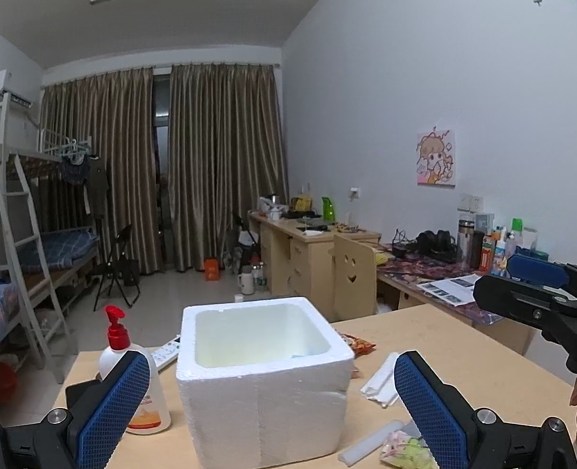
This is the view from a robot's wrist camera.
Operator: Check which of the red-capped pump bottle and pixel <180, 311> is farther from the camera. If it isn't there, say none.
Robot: pixel <180, 311>
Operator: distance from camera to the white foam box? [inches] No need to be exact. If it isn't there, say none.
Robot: 10 inches
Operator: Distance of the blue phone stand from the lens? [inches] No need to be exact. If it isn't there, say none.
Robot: none
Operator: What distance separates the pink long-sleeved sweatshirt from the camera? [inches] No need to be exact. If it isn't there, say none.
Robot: none
